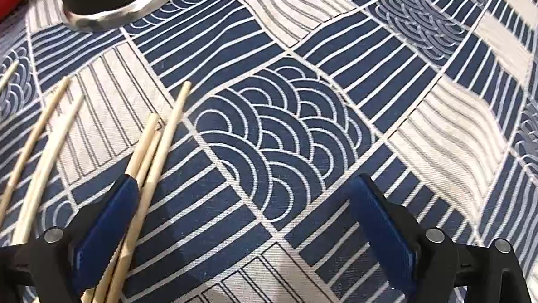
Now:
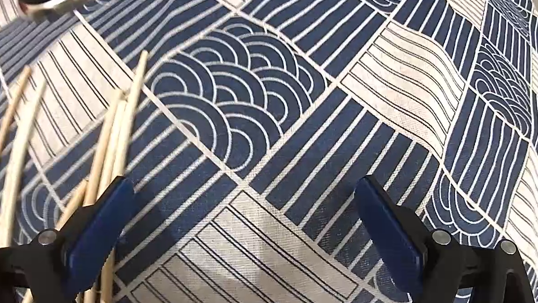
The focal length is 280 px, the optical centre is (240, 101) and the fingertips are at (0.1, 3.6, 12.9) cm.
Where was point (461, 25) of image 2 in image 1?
[507, 83]
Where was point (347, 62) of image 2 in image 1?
[396, 118]
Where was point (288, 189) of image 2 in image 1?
[323, 246]
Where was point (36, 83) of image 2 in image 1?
[73, 97]
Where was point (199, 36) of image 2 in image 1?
[249, 73]
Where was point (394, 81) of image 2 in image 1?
[439, 142]
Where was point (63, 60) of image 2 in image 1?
[104, 77]
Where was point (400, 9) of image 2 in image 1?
[451, 64]
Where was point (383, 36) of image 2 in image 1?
[433, 93]
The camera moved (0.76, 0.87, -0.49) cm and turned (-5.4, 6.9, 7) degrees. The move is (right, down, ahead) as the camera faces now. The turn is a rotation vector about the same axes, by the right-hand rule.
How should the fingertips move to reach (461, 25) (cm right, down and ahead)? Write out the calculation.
Same point in image 1: (507, 83)
Lens distortion: too large to triangulate
Depth by eye ≈ 17.1 cm
Right of the camera ≈ 18.3 cm
Down from the camera ≈ -6.3 cm
Offset = (right, down, depth) - fingertips = (18.3, -6.3, 17.1) - (0.1, 3.6, 12.9) = (18.2, -9.9, 4.2) cm
Between the fingers? no
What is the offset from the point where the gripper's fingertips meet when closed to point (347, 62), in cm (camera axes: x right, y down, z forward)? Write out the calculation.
Same point in image 1: (396, 118)
Lens distortion: too large to triangulate
Depth by eye ≈ 15.0 cm
Right of the camera ≈ 6.1 cm
Down from the camera ≈ -2.2 cm
Offset = (right, down, depth) - fingertips = (6.1, -2.2, 15.0) - (0.1, 3.6, 12.9) = (6.0, -5.8, 2.1) cm
Between the fingers? no
